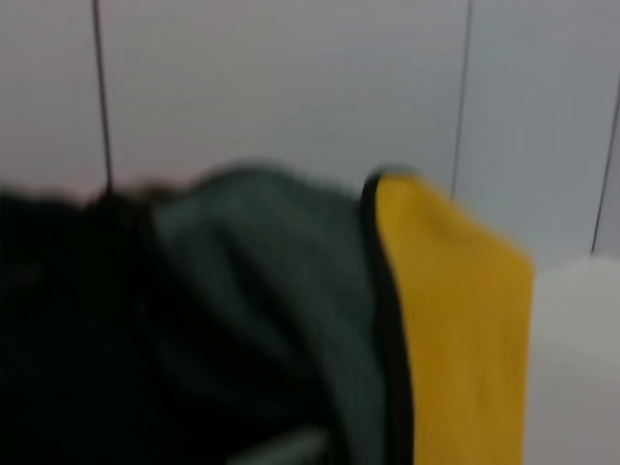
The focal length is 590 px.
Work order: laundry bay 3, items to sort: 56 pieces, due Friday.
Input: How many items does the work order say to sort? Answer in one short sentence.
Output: The work order says to sort 56 pieces.
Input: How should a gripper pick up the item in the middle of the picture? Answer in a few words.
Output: Pinch a fold gently and lift slowly
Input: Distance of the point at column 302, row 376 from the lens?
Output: 8.7 in
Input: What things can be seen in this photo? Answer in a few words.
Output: Blurry yellow, grey and black cloth-like items, pale panels
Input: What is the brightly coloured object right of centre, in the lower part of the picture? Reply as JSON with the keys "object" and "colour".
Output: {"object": "cloth-like item", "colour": "yellow"}
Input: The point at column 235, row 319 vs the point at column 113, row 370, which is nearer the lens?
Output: The point at column 113, row 370
